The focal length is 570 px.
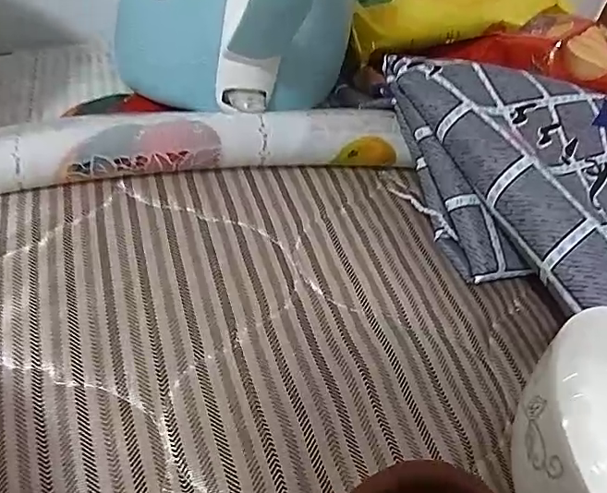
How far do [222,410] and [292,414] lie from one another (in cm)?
2.7

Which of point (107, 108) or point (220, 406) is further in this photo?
point (107, 108)

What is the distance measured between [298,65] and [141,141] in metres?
0.10

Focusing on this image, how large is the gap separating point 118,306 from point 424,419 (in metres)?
0.13

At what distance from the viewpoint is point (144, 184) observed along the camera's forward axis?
28.5cm

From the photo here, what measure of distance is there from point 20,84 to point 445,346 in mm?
315

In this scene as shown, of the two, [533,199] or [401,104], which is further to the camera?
[401,104]

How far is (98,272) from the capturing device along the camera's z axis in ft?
0.78

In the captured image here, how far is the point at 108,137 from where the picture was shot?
10.58 inches

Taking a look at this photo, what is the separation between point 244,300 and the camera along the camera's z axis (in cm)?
24.3

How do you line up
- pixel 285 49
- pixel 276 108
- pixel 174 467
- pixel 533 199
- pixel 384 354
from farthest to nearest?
pixel 276 108, pixel 285 49, pixel 533 199, pixel 384 354, pixel 174 467

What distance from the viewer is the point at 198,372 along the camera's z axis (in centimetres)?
21.1

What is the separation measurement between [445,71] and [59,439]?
0.27 meters

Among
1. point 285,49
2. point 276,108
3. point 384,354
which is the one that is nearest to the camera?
point 384,354

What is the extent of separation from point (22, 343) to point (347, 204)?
181 mm

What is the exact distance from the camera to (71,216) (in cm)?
25.9

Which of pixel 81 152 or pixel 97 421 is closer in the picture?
pixel 97 421

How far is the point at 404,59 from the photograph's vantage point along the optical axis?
318mm

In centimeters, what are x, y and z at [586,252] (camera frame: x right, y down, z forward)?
(13.0, -0.5, 24.3)

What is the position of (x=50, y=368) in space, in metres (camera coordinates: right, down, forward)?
(-0.097, 0.042, 0.198)

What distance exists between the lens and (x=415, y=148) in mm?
317

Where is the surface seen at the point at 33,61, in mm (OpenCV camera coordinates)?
(-190, -150, 373)

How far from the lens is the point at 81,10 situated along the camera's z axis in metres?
0.40
